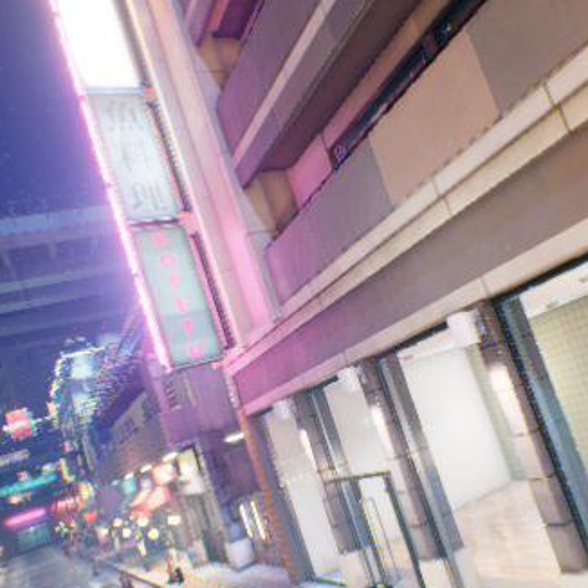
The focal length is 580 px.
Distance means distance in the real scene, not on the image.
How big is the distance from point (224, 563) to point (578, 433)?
480 inches

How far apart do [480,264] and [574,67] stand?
7.60ft

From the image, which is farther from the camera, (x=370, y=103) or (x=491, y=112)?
(x=370, y=103)

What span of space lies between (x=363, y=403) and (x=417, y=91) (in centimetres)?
1021

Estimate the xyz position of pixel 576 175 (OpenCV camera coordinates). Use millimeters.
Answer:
(2772, -1127, 5613)

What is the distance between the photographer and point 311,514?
550 inches

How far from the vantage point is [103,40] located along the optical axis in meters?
15.3

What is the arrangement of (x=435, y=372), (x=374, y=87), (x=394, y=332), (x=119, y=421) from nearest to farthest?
(x=394, y=332) < (x=374, y=87) < (x=435, y=372) < (x=119, y=421)

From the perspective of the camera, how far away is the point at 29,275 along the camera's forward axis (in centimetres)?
5149

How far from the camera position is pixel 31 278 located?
51417mm

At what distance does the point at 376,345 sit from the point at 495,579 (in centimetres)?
456

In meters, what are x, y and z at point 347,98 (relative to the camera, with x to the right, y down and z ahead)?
(0.97, -3.35, 10.47)

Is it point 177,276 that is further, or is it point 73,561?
point 73,561

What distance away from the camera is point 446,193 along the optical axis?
22.8 feet

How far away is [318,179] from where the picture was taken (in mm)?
11657

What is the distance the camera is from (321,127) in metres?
11.2

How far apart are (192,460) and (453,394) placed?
9.01 m

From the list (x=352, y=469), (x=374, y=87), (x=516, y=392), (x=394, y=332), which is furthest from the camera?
(x=352, y=469)

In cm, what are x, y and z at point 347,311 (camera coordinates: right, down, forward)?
(91, 33, 953)

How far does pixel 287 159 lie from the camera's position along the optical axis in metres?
12.0

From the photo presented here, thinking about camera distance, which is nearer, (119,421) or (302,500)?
(302,500)

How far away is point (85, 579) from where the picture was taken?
29.3 metres

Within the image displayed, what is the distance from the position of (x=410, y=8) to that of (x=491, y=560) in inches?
372
